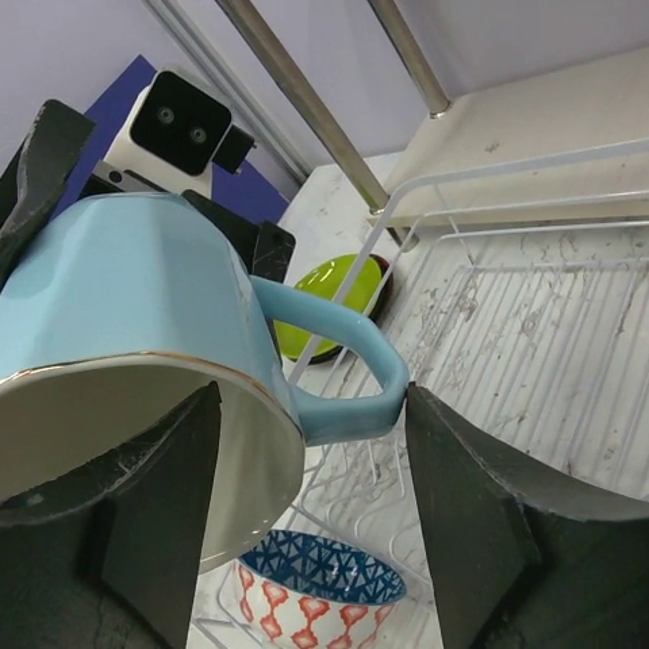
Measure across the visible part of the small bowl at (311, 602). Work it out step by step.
Actual span ≈ 9.2 cm
Edges: (237, 578), (391, 609)
Apparent span = √((391 − 237)² + (609 − 578)²) = 157 px
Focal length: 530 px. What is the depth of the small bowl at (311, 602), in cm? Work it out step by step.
Distance from the camera = focal length × actual span ÷ apparent span = 530 × 9.2 ÷ 157 = 31.1 cm
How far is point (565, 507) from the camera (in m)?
0.067
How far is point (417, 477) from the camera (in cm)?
13.1
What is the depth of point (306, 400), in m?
0.129
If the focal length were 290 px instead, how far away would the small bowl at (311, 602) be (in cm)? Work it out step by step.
Distance from the camera = focal length × actual span ÷ apparent span = 290 × 9.2 ÷ 157 = 17.0 cm
